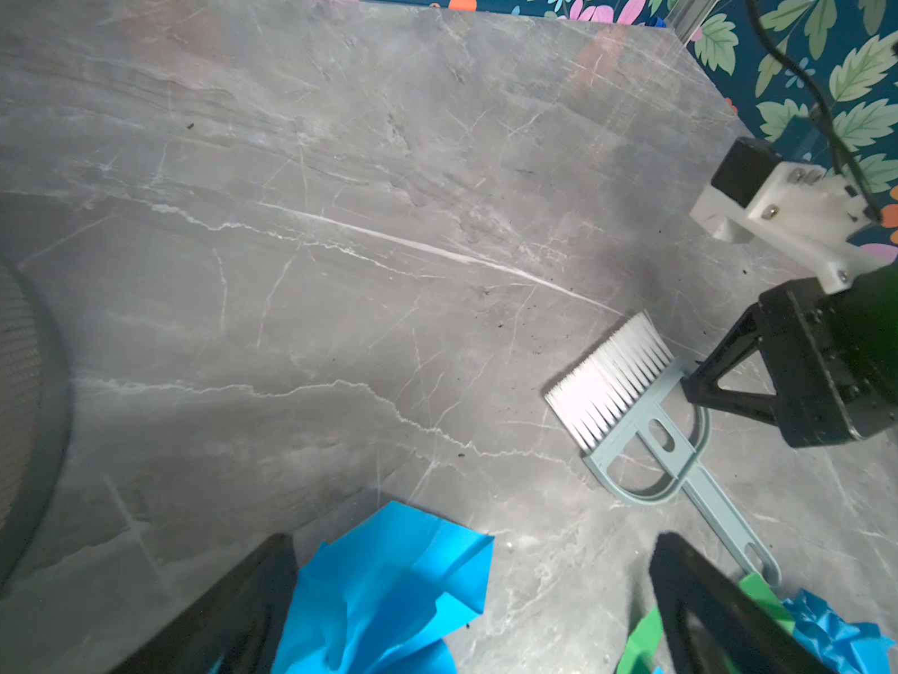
Turning the photo upside down by flipping it top to bottom, on which side would the hand brush at (613, 396) appear, right or left?

right

To widen the gap between the hand brush at (613, 396) and the blue scrap at (386, 577) by nudging only the blue scrap at (386, 577), which side of the blue scrap at (386, 577) do you touch, left or right, in the camera's view?

right

If you swept your eyes down from the top edge of the picture, which of the hand brush at (613, 396) or the blue scrap at (386, 577) would you come to first?

the hand brush

Suppose one were moved onto the camera's line of sight to the other, both keeping their distances. Which of the blue scrap at (386, 577) or the hand brush at (613, 396) would do the blocking?

the blue scrap

In a coordinate system for this image where y increases upward, would the blue scrap at (386, 577) get a higher y value than the hand brush at (613, 396)?

no

